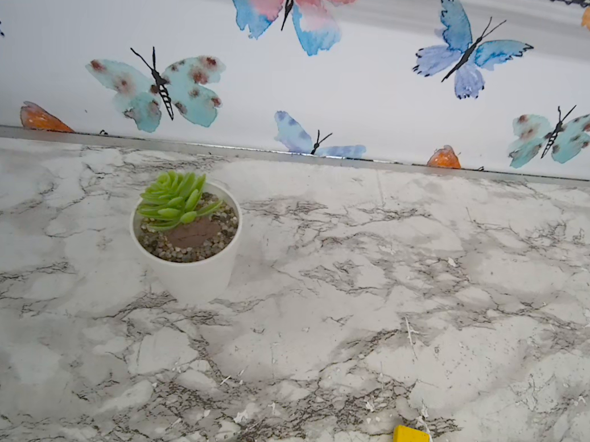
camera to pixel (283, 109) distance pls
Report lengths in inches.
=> From the lens, pixel (283, 109) is about 20.3 in away.
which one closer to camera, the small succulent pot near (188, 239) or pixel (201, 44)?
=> Of the small succulent pot near (188, 239) and pixel (201, 44), the one in front from the camera's view is the small succulent pot near (188, 239).
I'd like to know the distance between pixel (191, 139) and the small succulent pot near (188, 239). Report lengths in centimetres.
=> Pixel (191, 139) and the small succulent pot near (188, 239) sit about 24.6 cm from each other.
